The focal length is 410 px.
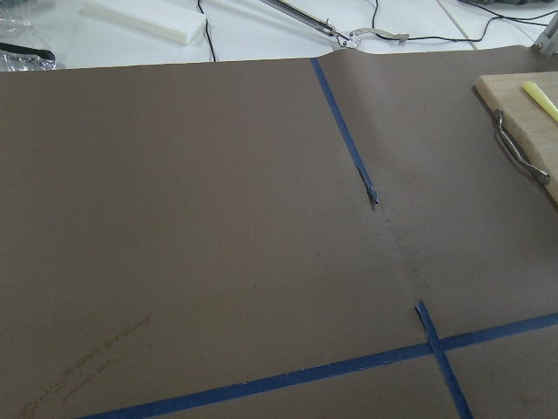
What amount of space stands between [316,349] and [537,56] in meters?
0.573

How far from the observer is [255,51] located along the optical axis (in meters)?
0.725

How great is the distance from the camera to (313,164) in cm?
45.1

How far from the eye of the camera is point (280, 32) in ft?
2.503

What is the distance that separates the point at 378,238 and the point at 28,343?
12.52 inches

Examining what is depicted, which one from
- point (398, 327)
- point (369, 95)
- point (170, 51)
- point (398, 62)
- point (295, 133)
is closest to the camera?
point (398, 327)

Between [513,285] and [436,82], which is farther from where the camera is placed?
[436,82]

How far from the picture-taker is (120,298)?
34.3cm

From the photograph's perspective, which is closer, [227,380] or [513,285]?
[227,380]

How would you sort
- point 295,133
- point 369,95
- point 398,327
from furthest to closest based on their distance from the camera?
1. point 369,95
2. point 295,133
3. point 398,327

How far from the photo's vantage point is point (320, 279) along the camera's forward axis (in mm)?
374

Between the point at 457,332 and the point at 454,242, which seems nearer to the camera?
the point at 457,332

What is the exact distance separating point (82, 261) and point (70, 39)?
0.499 metres

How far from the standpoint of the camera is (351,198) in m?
0.430

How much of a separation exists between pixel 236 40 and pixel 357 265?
1.727 feet

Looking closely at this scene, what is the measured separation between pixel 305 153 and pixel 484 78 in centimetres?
28.7

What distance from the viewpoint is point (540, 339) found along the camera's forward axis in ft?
1.196

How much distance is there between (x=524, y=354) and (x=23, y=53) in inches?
29.27

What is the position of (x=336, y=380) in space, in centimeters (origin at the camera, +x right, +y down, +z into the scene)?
(4.6, 13.5, 32.5)

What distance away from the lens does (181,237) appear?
15.02 inches

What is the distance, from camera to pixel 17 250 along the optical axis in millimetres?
356

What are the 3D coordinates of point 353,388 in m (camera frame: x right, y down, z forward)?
(0.059, 0.140, 0.323)

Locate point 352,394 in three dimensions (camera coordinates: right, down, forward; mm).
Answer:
(58, 144, 321)
